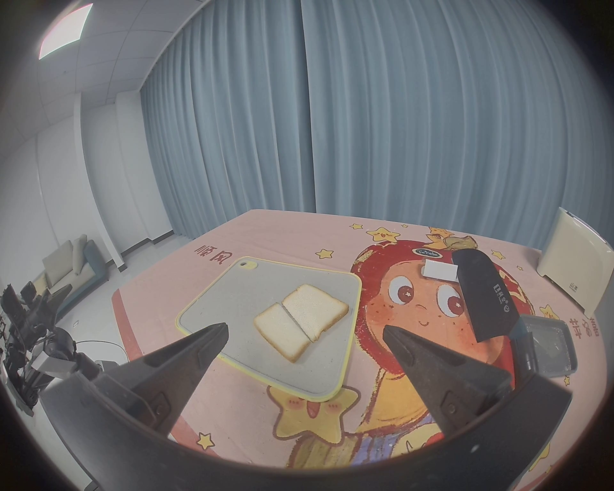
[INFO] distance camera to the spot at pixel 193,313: 222mm
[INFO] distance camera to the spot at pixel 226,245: 416mm
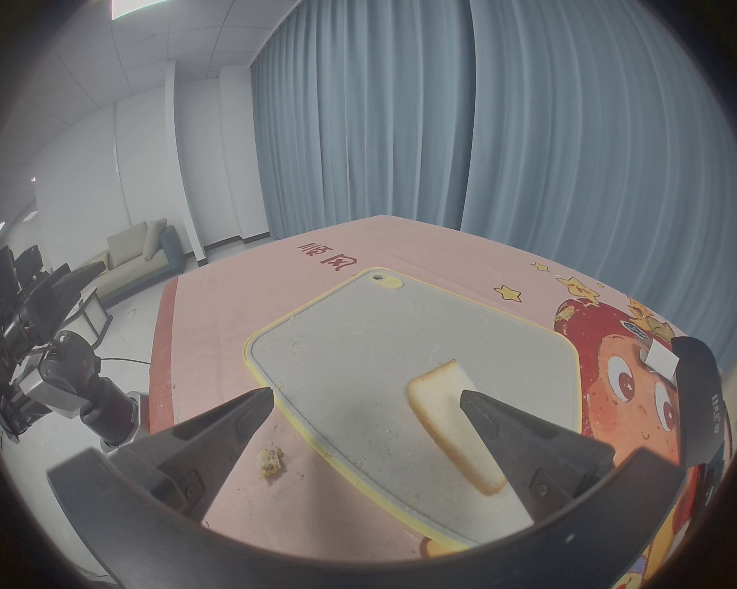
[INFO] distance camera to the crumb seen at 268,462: 83mm
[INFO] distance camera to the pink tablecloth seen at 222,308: 206mm
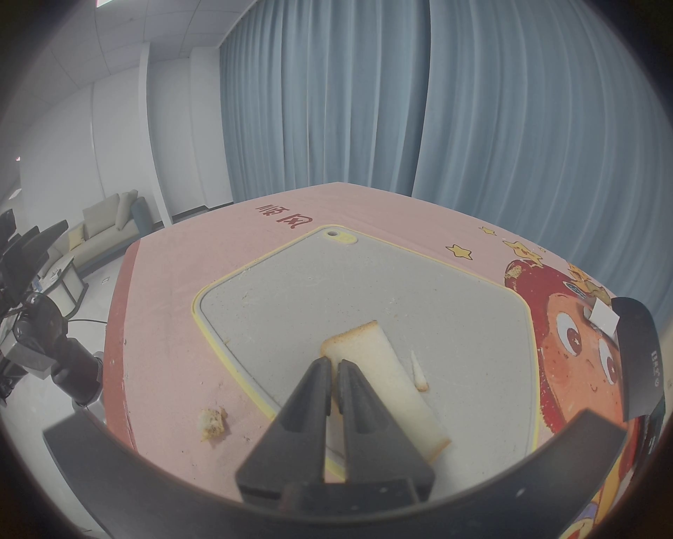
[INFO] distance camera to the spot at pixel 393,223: 271mm
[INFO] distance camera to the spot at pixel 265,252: 195mm
